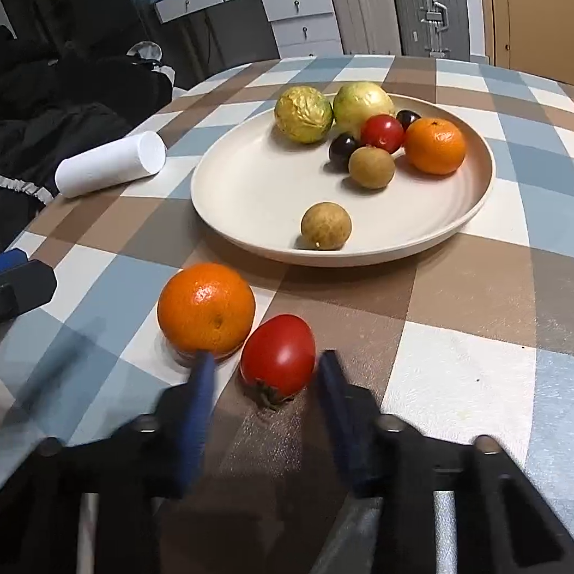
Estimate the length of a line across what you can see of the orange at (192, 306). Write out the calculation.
True span ~ 4.4 cm
Opposite edges: (158, 303), (254, 314)
Apparent span = sqrt((254 - 158)**2 + (314 - 303)**2) = 97 px
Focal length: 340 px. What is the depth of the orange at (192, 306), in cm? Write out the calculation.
Depth = focal length * true span / apparent span = 340 * 4.4 / 97 = 15.4 cm
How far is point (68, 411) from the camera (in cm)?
16.6
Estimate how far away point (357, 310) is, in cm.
16.5
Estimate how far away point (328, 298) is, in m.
0.174
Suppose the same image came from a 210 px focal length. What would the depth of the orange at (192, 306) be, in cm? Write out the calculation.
Depth = focal length * true span / apparent span = 210 * 4.4 / 97 = 9.5 cm
